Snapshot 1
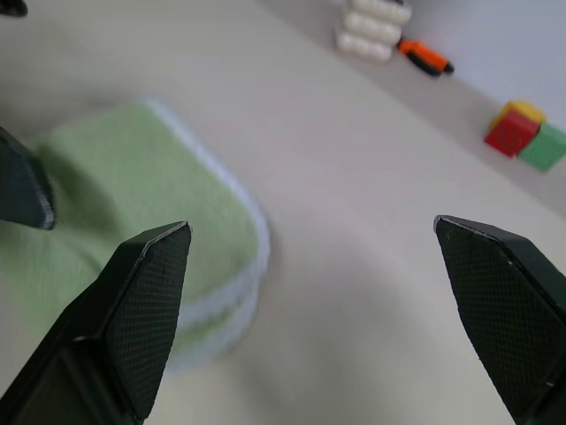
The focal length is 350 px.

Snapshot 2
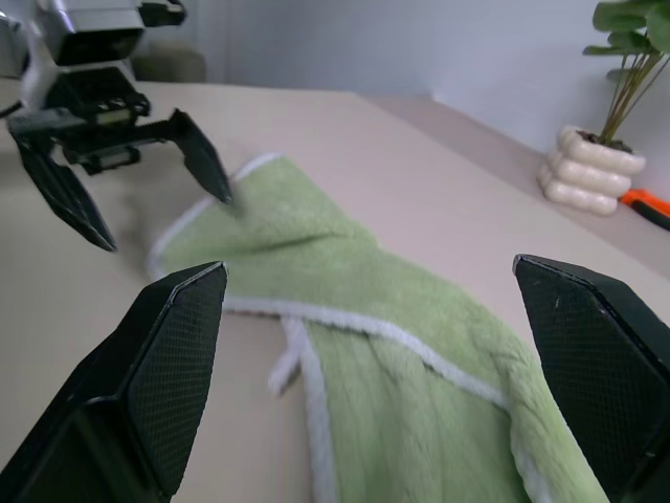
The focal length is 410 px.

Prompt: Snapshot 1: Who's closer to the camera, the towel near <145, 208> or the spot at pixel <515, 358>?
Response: The spot at pixel <515, 358> is nearer.

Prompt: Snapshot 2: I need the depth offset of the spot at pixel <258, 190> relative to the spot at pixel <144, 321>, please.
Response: The spot at pixel <258, 190> is farther by 22.8 cm.

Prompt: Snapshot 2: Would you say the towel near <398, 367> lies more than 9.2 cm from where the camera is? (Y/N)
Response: Y

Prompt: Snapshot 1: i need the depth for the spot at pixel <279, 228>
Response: I'd say 24.2 cm.

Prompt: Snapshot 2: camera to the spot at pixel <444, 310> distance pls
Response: I'd estimate 24.7 cm.

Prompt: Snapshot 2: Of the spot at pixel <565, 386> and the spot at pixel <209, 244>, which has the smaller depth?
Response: That would be the spot at pixel <565, 386>.

